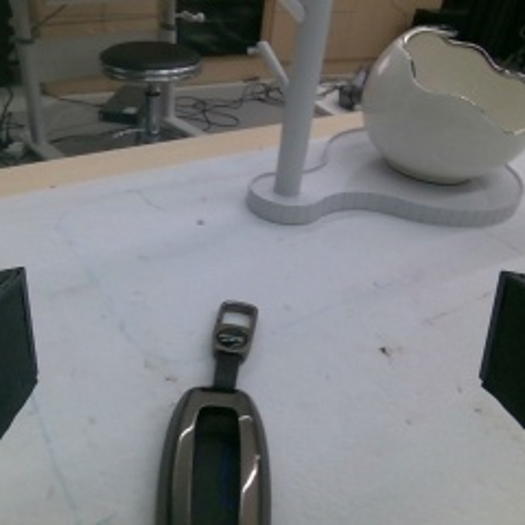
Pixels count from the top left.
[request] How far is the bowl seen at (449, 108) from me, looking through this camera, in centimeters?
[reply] 33.3 centimeters
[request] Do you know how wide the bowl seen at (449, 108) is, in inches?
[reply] 4.9 inches
